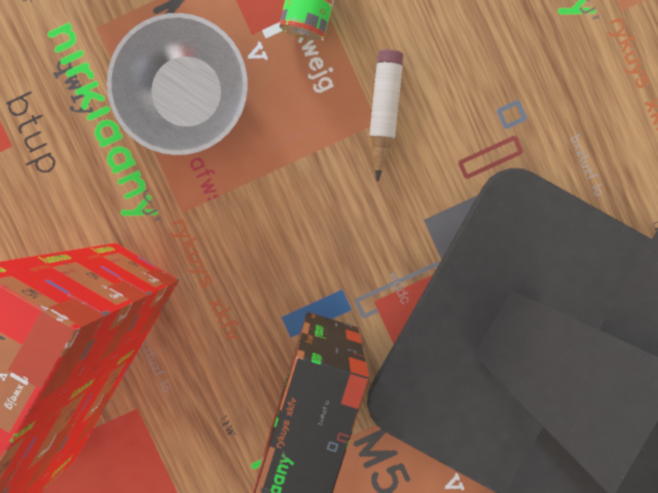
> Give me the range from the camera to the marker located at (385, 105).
0.531 m
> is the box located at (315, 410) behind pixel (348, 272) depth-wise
Nope
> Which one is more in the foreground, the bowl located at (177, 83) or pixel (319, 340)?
Pixel (319, 340)
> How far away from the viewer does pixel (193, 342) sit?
0.559 m
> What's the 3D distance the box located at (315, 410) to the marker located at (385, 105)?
0.238 m
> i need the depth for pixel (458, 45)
0.547 m
